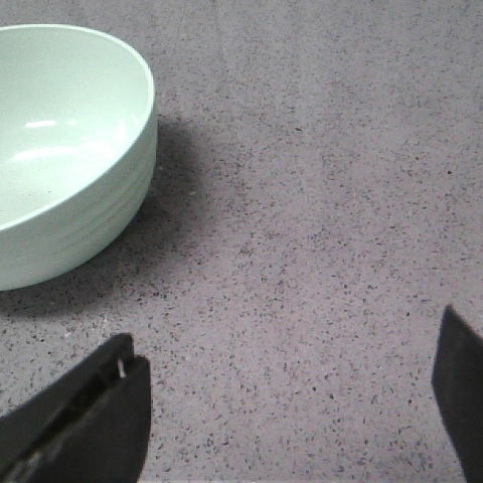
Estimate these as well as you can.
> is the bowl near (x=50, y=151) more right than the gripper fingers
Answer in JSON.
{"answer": false}
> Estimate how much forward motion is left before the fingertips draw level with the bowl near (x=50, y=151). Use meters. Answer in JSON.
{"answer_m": 0.279}
